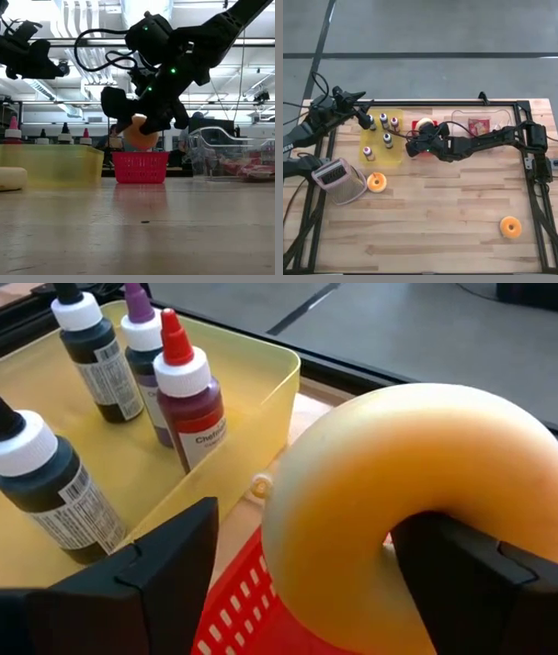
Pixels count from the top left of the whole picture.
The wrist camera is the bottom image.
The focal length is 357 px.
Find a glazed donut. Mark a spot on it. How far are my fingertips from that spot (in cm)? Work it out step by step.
Where the fingertips would meet: pixel (314, 515), depth ≈ 10.9 cm
Glazed donut: pixel (412, 479), depth ≈ 8.1 cm
Ahead = object depth - fingertip depth = 8.1 - 10.9 = -2.8 cm
Right of the fingertips ≈ 2.0 cm
Down from the fingertips ≈ -1.3 cm
Distance = √(ahead² + right² + down²) = √((-2.8)² + 2.0² + (-1.3)²) = 3.7 cm
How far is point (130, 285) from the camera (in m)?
0.191
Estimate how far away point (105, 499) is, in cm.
19.3
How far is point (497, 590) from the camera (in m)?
0.062
